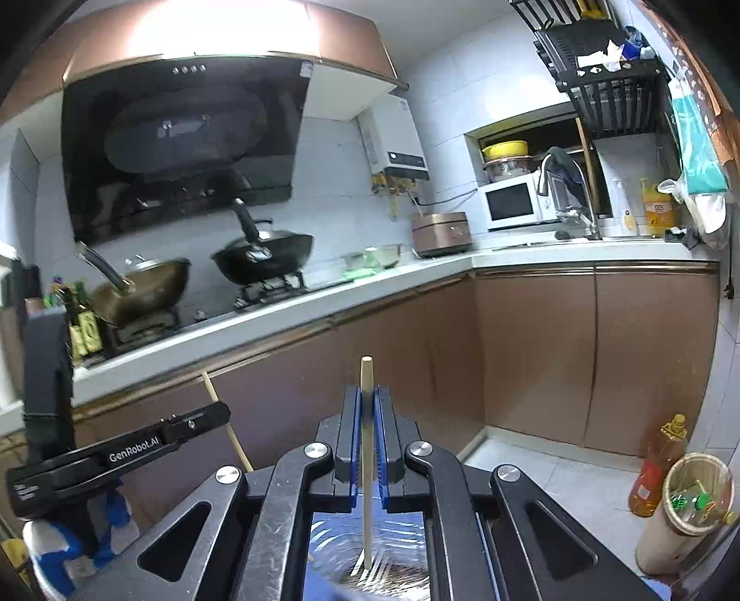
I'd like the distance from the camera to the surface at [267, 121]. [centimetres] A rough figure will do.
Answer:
75 centimetres.
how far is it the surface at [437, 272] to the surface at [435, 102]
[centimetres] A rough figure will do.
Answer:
129 centimetres.
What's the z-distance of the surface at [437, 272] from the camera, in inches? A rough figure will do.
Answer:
32 inches.
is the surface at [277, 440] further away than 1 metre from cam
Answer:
Nope.
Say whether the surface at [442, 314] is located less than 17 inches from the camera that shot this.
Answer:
Nope.
